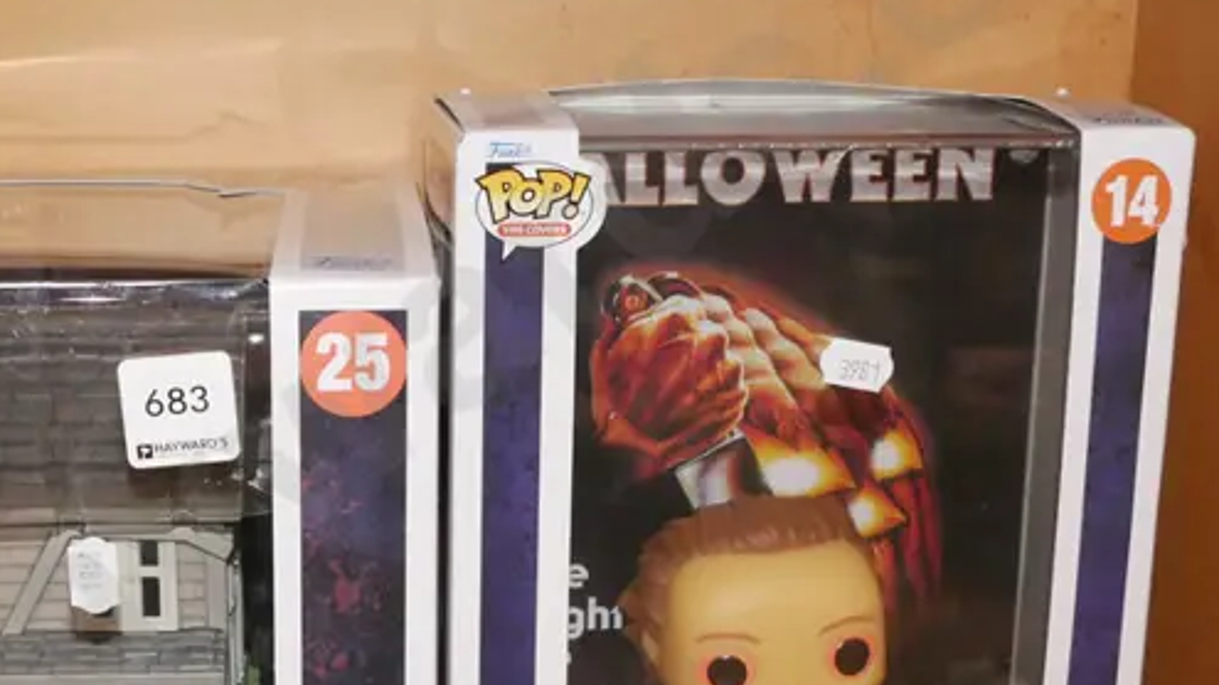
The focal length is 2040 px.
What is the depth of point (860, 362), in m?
0.535
